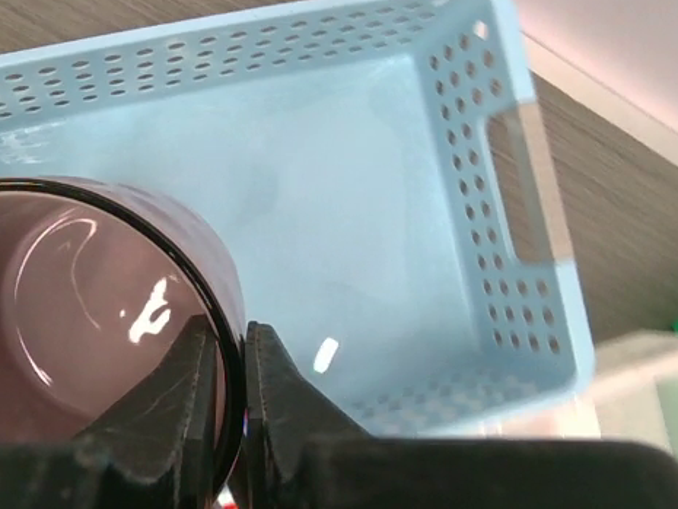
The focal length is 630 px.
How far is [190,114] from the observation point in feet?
1.146

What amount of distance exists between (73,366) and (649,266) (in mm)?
387

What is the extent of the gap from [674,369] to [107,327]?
29.4 centimetres

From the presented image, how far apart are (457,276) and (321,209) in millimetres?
93

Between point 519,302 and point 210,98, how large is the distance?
203mm

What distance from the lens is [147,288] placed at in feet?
0.559

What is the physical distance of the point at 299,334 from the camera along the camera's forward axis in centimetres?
36.5

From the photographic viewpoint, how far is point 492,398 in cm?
32.8

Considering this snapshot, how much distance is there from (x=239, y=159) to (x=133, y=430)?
0.292 m

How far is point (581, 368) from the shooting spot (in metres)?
0.323

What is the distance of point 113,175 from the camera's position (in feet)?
1.099

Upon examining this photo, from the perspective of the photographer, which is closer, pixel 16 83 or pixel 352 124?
pixel 16 83

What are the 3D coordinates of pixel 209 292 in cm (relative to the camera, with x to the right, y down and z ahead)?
(-2.6, 0.7, 12.1)

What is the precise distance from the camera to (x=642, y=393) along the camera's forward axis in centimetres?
43.0

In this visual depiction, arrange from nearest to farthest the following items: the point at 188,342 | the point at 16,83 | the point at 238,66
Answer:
the point at 188,342
the point at 16,83
the point at 238,66

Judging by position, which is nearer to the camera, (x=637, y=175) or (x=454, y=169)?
(x=454, y=169)

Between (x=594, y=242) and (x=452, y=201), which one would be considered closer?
(x=452, y=201)

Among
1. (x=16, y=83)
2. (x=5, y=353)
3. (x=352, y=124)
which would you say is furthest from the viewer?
(x=352, y=124)

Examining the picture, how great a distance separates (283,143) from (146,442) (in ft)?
0.999

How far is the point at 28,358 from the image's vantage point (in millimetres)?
166

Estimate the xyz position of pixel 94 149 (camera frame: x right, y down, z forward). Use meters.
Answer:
(-0.135, -0.058, 0.332)

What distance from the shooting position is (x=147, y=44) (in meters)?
0.270

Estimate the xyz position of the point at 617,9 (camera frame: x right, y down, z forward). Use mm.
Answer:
(153, -137, 379)
